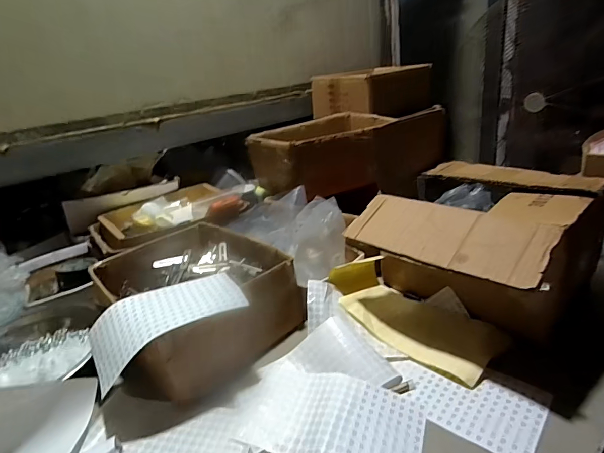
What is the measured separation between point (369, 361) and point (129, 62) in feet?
2.691

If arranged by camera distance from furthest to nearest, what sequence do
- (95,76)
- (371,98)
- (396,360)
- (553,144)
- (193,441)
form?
(553,144) → (371,98) → (95,76) → (396,360) → (193,441)

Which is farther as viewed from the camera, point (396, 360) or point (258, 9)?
point (258, 9)

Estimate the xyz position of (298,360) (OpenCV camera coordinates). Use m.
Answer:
(-0.006, 0.197, 0.564)

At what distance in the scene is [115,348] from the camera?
509 millimetres

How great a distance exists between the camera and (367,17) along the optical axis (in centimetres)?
128.7

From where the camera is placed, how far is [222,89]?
102.6cm

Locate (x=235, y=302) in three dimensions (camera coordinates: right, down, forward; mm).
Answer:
(-94, 108, 542)

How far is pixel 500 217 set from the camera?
0.532 m

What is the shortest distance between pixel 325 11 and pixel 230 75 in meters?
0.400

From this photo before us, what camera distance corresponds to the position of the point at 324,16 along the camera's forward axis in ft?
3.912

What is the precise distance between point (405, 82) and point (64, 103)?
2.821 ft

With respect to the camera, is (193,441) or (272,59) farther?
(272,59)

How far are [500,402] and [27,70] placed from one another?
3.275ft

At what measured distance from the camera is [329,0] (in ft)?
3.893

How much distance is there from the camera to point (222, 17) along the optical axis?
98.9 centimetres

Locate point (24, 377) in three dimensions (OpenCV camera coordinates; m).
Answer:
(-0.393, 0.214, 0.542)

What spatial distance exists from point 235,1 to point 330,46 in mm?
357

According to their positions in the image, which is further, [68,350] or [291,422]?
[68,350]

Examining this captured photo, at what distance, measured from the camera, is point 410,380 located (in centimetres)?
52.6

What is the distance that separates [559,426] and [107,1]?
3.521 feet

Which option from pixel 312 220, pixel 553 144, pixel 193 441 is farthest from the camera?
pixel 553 144

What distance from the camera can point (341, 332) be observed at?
57.7 cm
